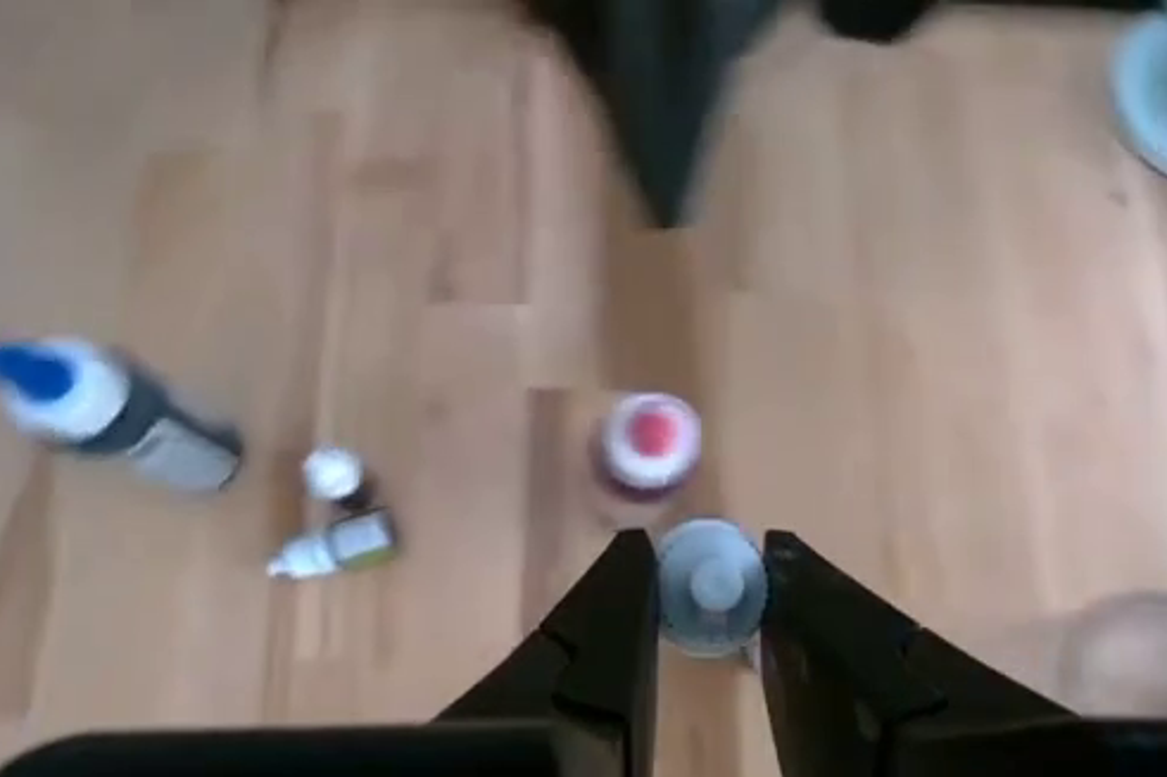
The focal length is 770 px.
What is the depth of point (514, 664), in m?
0.068
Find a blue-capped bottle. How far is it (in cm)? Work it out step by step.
Location: (84, 400)
Opposite edges: (95, 455), (129, 358)
Apparent size = sqrt((129 - 95)^2 + (455 - 358)^2) = 103 px
Physical size ≈ 3.2 cm
Distance = focal length * physical size / apparent size = 770 * 3.2 / 103 = 23.9 cm
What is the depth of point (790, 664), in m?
0.083
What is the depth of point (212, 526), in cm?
31.4
